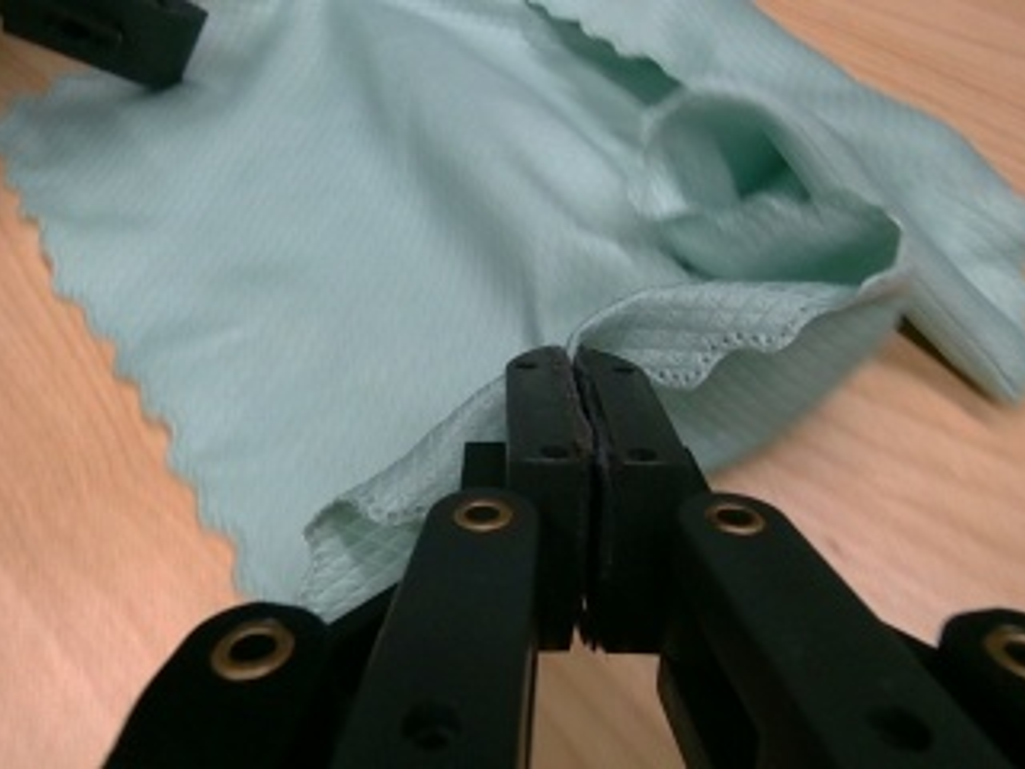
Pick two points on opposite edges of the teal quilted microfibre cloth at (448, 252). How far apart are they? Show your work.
Real size ≈ 18.1 cm
Edge pixels: (119, 357), (907, 107)
Size in pixels = sqrt((907 - 119)^2 + (357 - 107)^2) = 827 px
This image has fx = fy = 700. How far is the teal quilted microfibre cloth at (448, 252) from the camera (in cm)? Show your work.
Depth = focal length * real size / size in pixels = 700 * 18.1 / 827 = 15.3 cm
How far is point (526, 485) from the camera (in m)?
0.077
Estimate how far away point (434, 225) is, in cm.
16.2
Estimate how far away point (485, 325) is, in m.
0.149
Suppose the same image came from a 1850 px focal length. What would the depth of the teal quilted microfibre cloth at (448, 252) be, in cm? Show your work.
Depth = focal length * real size / size in pixels = 1850 * 18.1 / 827 = 40.5 cm
